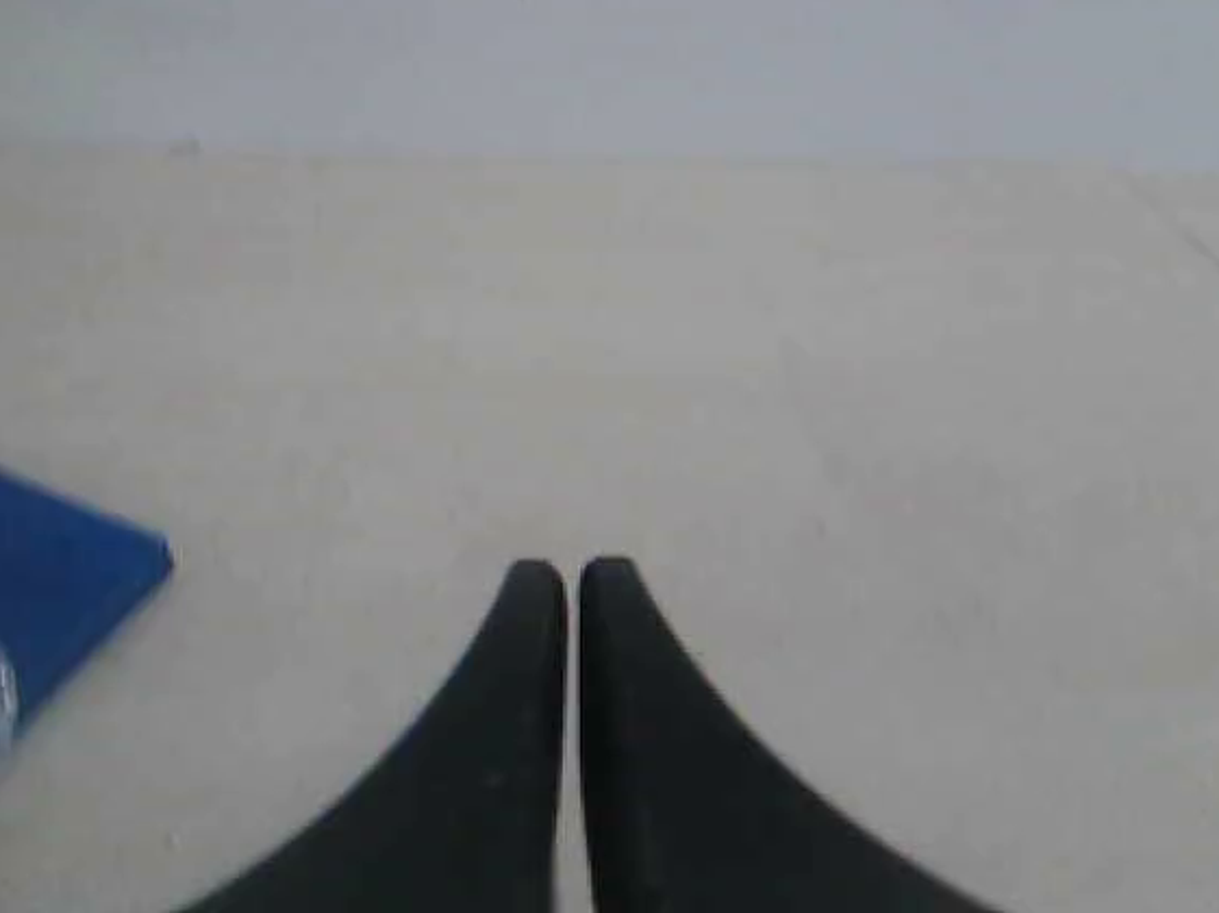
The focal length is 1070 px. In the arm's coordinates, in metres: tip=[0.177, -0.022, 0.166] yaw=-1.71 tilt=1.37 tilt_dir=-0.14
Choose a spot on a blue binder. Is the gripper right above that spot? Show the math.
Blue binder: pixel (20, 555)
Going straight down, the gripper lands: below the picture
Gap right in the picture ≈ -0.188 m
Gap up in the picture ≈ 0.195 m
Picture right, in the arm's axes = (cos(yaw), sin(yaw)) = (cos(-1.71), sin(-1.71)) = (-0.139, -0.990)
Picture up, in the arm's axes = (-sin(yaw), cos(yaw)) = (0.990, -0.139)
Move = gap right × picture right + gap up × picture up = -0.188 × (-0.139, -0.990) + 0.195 × (0.990, -0.139) = (0.219, 0.159) m
New position = tip + move = (0.177, -0.022) + (0.219, 0.159) = (0.396, 0.137) m
Length of the move = √(0.219² + 0.159²) = 0.271 m
Lined up (within 0.02 m)? 0.271 ≥ 0.02, so no
